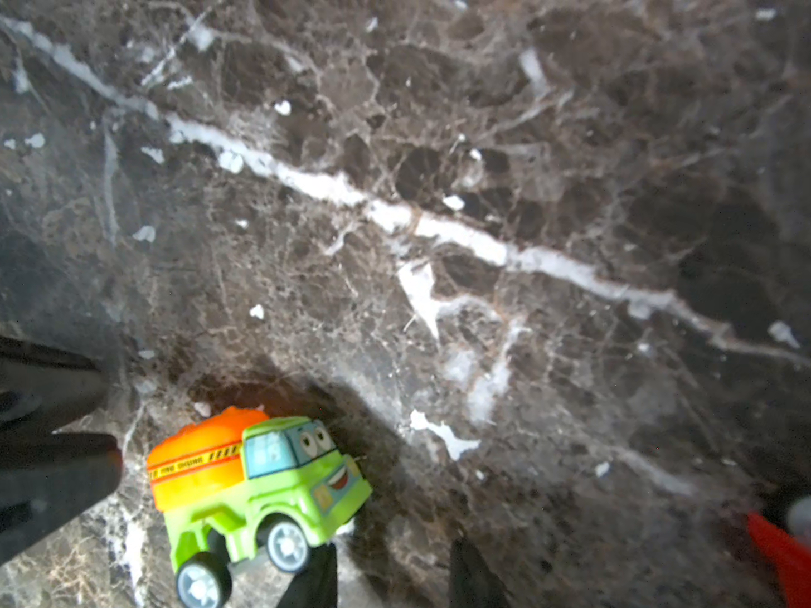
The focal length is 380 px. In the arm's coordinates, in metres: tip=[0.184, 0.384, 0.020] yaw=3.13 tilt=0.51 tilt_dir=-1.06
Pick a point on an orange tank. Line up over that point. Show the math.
Orange tank: at (203, 456)
Spot straight below the gripper: (397, 539)
Error right in the image ≈ -0.042 m
Error up in the image ≈ 0.025 m
Image right, in the arm's axes = (cos(yaw), sin(yaw)) = (cos(3.13), sin(3.13)) = (-1.000, 0.012)
Image up, in the arm's axes = (-sin(yaw), cos(yaw)) = (-0.012, -1.000)
Move = error right · image right + error up · image up = -0.042 · (-1.000, 0.012) + 0.025 · (-0.012, -1.000) = (0.042, -0.026) m
New position = tip + move = (0.184, 0.384) + (0.042, -0.026) = (0.226, 0.358) m
Distance to move = √(0.042² + (-0.026)²) = 0.049 m
Lined up already (within 0.02 m)? 0.049 ≥ 0.02, so no
